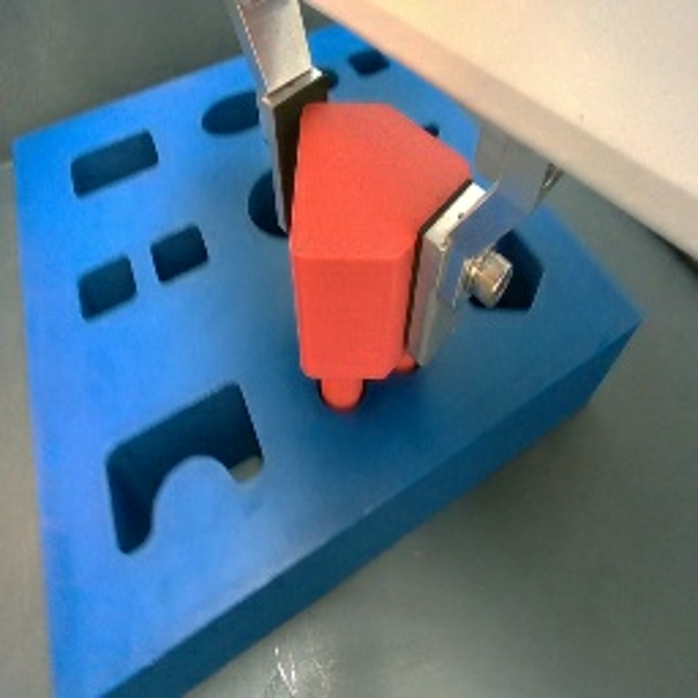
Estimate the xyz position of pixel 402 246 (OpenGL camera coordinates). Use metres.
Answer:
(0.016, 0.020, -0.109)

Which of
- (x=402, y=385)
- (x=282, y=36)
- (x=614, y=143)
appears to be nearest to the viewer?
(x=614, y=143)

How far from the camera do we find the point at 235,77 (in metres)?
0.257

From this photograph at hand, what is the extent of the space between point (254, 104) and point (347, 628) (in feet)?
0.724

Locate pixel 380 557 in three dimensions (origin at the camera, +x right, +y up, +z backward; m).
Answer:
(0.017, -0.067, -0.182)

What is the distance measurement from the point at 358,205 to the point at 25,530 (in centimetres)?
18.6

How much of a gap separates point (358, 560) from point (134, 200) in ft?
0.546

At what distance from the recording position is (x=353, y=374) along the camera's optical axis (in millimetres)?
135

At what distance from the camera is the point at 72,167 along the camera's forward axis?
0.226 metres

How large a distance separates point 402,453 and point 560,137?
0.098 meters

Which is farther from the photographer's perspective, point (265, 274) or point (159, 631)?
point (265, 274)

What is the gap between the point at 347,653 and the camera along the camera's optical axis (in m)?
0.166

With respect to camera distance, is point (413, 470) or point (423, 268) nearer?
point (423, 268)

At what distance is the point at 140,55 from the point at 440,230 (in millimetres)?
304

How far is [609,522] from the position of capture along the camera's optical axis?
18.7 centimetres

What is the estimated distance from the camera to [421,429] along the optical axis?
0.153 m

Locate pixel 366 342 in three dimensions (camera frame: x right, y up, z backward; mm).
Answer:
(8, 2, -125)

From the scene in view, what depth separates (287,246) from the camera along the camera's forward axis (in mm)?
194

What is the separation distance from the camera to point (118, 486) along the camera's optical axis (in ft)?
0.505

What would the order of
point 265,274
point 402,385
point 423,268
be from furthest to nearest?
1. point 265,274
2. point 402,385
3. point 423,268

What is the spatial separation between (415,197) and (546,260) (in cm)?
9.8

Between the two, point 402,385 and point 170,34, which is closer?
point 402,385

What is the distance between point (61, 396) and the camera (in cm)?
16.1
